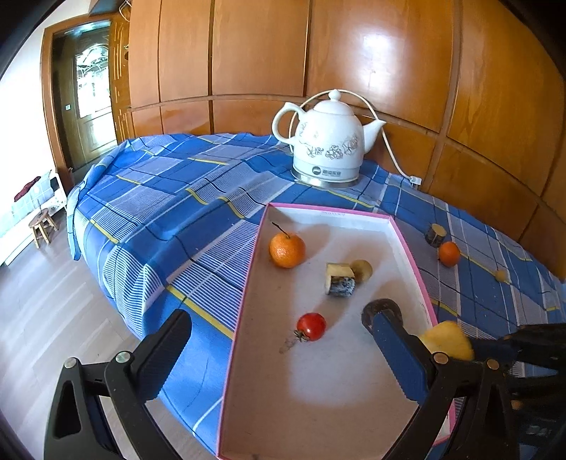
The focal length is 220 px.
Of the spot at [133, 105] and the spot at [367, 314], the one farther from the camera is the spot at [133, 105].
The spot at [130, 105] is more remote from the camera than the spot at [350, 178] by 18 inches.
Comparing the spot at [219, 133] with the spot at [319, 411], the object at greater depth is the spot at [219, 133].
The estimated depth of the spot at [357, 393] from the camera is 6 inches.
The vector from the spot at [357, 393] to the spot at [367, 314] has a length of 3 inches.
